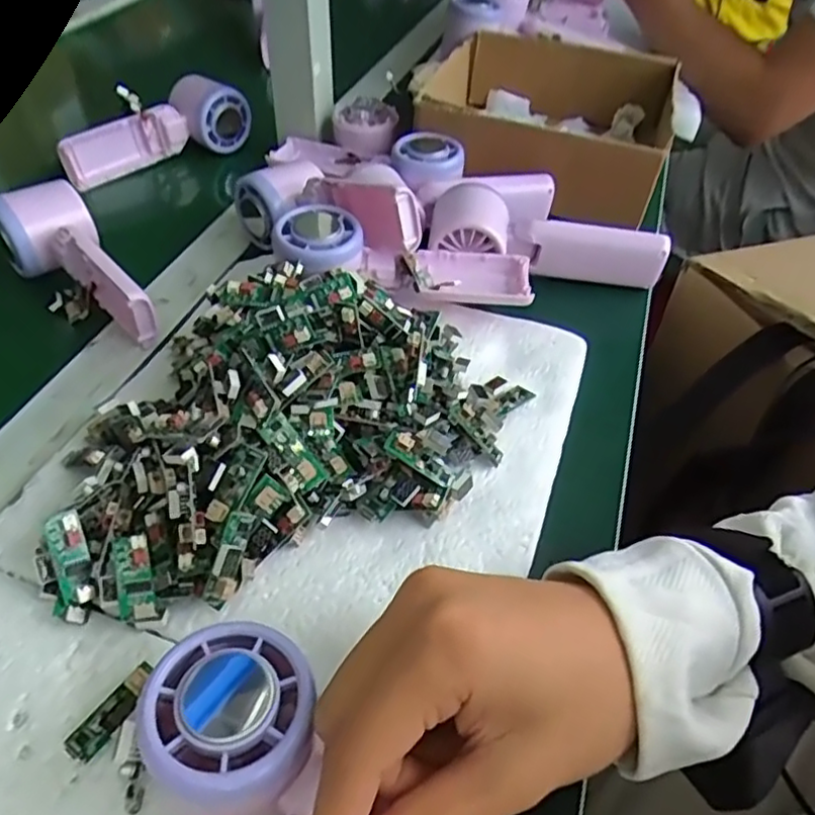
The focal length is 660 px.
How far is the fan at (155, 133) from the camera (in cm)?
57.7
